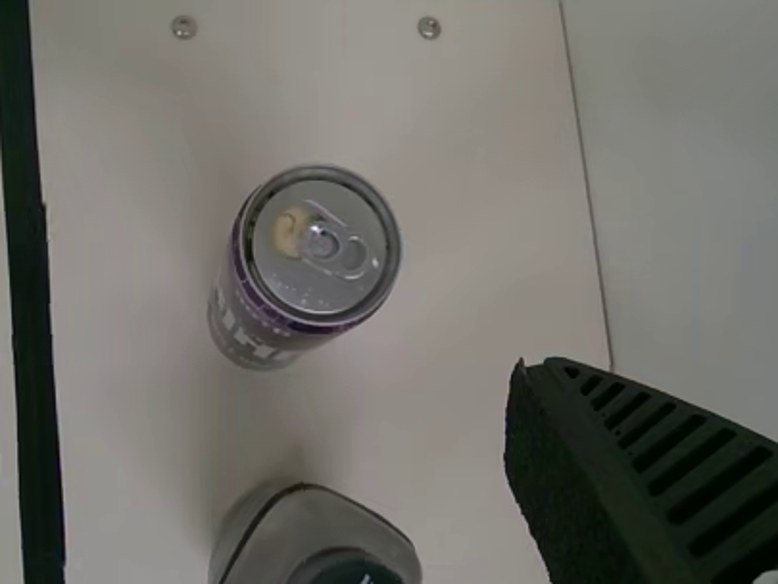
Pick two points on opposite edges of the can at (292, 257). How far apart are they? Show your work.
True size ≈ 5.4 cm
Edges: (255, 190), (336, 336)
Apparent size = √((336 − 255)² + (336 − 190)²) = 167 px
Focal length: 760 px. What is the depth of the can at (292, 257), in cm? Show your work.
Depth = focal length × true size / apparent size = 760 × 5.4 / 167 = 24.6 cm
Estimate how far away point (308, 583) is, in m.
0.220
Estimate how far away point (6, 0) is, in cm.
39.2
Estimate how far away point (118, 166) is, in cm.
39.0
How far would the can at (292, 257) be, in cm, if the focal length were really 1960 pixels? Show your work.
Depth = focal length × true size / apparent size = 1960 × 5.4 / 167 = 63.4 cm
